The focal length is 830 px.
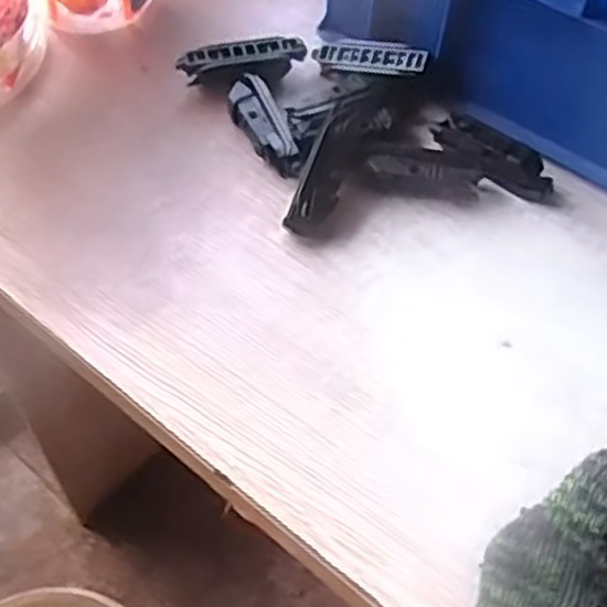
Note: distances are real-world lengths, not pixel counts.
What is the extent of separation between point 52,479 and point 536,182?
0.890 metres

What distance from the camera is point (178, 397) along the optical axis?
0.406 metres

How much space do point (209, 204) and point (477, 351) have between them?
0.554 ft

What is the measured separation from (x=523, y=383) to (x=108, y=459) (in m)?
0.853

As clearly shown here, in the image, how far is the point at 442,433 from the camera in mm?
406

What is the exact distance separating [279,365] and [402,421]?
6.6cm

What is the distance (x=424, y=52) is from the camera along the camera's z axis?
48.9 cm

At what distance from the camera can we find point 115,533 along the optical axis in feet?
3.711

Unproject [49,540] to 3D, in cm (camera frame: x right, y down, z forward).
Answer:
(-34.2, 31.7, 112.5)

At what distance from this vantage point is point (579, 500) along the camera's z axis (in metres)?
0.298

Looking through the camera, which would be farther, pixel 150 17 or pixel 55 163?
pixel 150 17

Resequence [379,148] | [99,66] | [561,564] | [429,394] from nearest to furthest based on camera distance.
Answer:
[561,564] → [429,394] → [379,148] → [99,66]

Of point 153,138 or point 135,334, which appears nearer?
point 135,334

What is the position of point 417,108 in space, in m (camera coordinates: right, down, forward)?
(0.071, -0.121, 0.506)

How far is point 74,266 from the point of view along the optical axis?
0.444 meters

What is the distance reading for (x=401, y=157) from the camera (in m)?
0.467

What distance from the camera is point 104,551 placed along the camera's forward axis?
1.120 metres

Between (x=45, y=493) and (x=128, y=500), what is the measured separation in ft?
0.379

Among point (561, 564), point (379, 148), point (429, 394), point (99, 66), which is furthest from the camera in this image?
point (99, 66)

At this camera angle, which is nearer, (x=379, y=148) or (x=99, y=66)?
(x=379, y=148)

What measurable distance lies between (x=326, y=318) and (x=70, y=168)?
0.182 metres

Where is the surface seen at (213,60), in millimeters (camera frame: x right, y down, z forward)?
(-55, -150, 500)

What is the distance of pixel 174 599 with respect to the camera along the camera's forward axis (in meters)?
1.089
